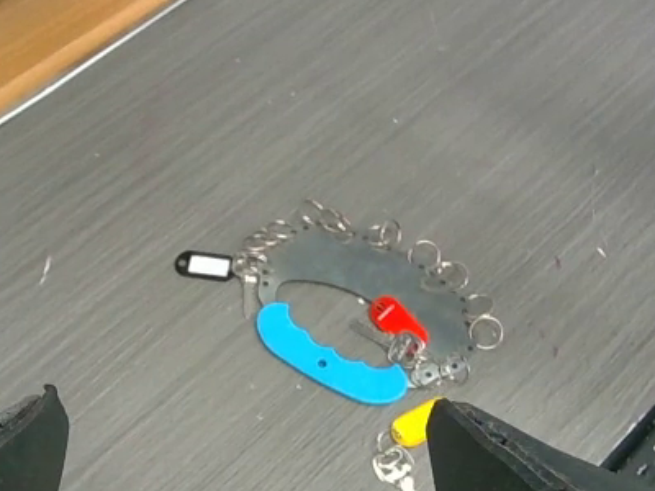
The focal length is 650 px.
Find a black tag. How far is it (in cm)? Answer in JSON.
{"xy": [192, 264], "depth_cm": 48.3}
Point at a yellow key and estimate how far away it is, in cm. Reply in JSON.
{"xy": [411, 424], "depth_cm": 42.4}
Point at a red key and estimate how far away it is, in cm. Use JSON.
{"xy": [388, 316], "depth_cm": 45.5}
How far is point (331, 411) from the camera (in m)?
0.43
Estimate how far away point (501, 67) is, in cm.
55.4
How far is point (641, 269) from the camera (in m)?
0.47
